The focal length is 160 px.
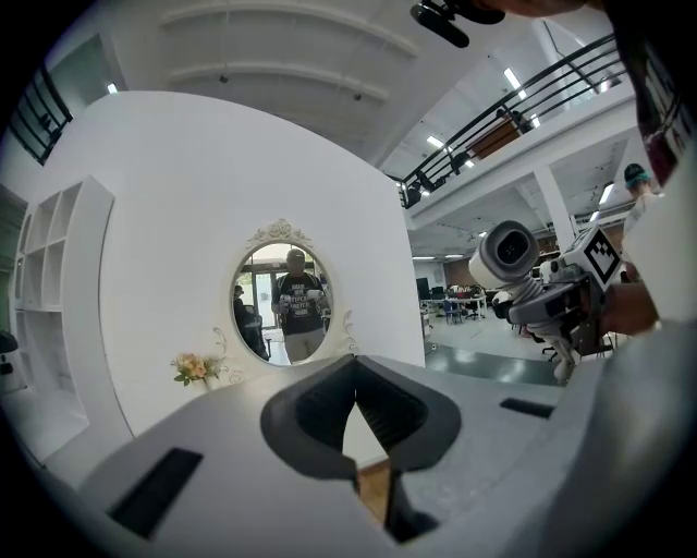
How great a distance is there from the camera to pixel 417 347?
95.4 cm

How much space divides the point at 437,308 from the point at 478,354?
11.603ft

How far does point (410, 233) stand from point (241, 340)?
3565 millimetres

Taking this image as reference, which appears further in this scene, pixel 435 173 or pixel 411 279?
pixel 435 173

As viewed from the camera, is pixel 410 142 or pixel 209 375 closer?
pixel 209 375

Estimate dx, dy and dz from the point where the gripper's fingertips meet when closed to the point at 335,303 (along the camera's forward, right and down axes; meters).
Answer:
(0.653, -0.076, 0.072)

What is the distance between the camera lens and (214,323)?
1.750 feet

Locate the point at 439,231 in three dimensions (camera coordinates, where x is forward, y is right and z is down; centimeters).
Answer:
(355.8, 211.4, -108.2)

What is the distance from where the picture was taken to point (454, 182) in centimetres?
222.1

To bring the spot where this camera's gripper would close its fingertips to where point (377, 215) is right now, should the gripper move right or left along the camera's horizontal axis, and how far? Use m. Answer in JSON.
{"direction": "right", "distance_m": 0.156}

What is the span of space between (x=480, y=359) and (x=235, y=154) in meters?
3.50

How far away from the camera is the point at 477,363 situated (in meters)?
1.91

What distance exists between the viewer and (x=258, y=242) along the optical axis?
645 mm

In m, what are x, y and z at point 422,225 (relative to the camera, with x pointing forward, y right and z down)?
(3.008, 1.408, -1.025)

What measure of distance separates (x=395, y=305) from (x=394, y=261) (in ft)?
0.87

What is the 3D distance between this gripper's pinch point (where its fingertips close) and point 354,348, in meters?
0.72

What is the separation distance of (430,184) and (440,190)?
0.64 metres

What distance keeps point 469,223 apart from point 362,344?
411.9 centimetres

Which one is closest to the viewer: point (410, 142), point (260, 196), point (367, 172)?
point (260, 196)

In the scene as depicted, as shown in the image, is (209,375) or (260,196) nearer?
(209,375)

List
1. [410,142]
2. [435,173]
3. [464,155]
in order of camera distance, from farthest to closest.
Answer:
[410,142], [435,173], [464,155]

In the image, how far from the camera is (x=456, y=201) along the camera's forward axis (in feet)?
7.70

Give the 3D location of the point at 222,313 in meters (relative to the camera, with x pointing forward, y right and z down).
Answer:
(0.555, -0.513, 0.146)

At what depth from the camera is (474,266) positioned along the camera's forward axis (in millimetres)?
196

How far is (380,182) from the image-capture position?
1.03 meters

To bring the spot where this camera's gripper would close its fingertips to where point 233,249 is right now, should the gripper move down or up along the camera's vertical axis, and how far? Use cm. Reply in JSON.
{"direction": "up", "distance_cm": 17.1}

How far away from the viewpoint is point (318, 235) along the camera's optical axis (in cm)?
77.1
